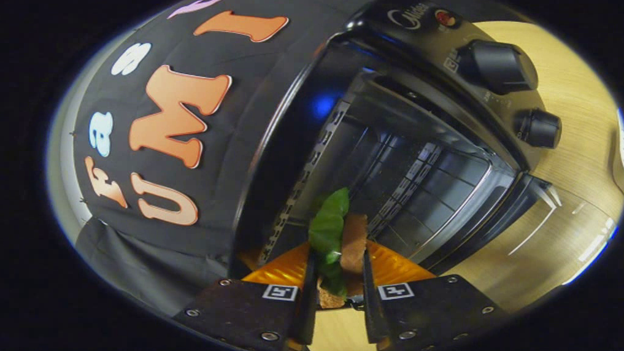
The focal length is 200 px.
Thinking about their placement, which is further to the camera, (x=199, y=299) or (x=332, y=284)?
(x=332, y=284)

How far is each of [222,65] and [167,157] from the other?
31.5 centimetres

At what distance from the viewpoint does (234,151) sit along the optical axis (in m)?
0.49

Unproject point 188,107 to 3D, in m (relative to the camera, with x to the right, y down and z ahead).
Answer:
(-0.311, -0.185, 0.399)

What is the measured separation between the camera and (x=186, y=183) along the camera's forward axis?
1.692 feet

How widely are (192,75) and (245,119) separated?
19.7 centimetres

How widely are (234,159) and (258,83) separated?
0.22 m

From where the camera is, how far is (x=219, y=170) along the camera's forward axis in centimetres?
50.8

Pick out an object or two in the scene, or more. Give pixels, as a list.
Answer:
- wire rack (431, 185)
- sandwich (342, 239)

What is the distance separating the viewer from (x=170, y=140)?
0.43 m

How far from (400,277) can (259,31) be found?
53.3 cm

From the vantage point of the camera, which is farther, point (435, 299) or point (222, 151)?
point (222, 151)

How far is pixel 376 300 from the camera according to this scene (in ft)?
0.20

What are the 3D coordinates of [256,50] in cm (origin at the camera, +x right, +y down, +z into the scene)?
(-14.1, -32.5, 36.5)

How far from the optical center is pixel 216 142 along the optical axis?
0.47m

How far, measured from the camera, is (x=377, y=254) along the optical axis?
0.11m

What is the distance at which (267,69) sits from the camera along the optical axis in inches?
15.50

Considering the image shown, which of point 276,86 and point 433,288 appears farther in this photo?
point 276,86
